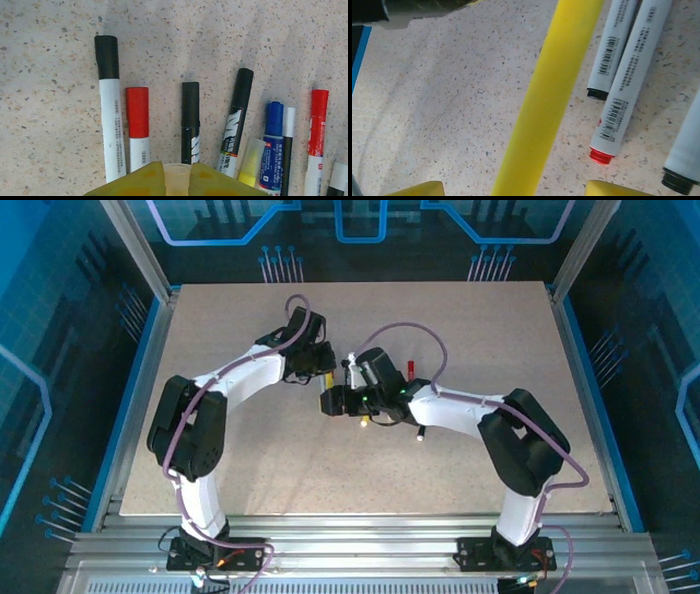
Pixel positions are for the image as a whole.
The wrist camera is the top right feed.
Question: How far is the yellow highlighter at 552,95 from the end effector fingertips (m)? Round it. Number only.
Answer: 0.04

